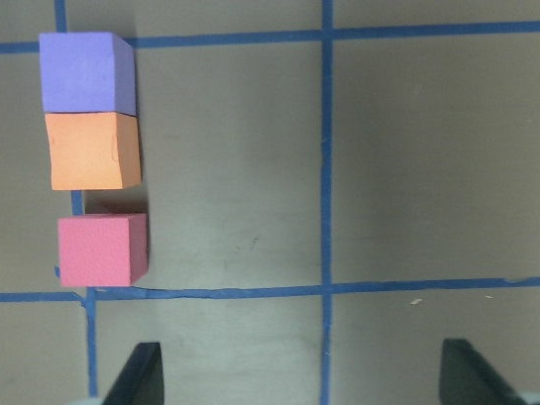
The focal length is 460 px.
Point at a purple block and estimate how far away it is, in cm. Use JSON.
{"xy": [86, 66], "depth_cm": 35.9}
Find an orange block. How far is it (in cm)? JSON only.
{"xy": [95, 155], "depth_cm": 37.3}
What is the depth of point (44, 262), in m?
0.453
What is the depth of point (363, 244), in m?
0.450
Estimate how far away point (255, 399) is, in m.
0.479
